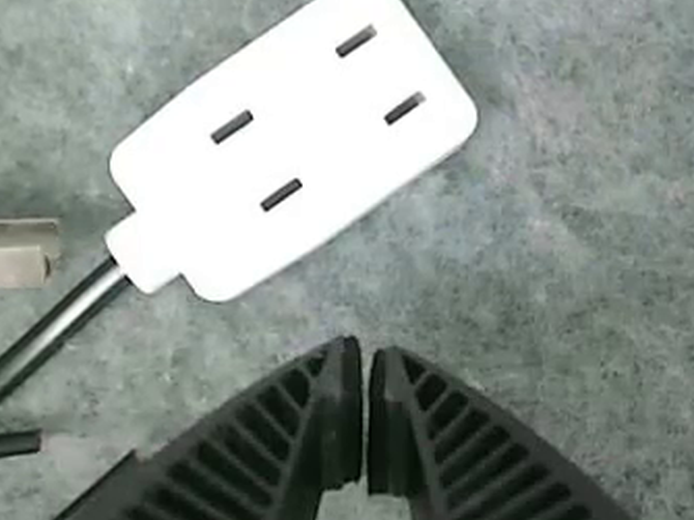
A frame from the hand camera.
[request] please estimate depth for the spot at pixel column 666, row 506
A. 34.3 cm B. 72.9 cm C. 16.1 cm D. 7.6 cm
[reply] C.
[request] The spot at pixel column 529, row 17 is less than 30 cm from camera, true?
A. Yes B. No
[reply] A.
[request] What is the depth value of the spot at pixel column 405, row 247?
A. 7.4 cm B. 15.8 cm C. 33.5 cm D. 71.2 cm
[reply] B.
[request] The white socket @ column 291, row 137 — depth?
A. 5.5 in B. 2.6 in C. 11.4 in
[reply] A.
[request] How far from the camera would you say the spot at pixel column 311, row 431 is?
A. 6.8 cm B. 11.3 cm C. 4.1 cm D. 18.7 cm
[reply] B.
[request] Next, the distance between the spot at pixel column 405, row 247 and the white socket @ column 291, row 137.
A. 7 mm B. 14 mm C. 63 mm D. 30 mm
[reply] D.
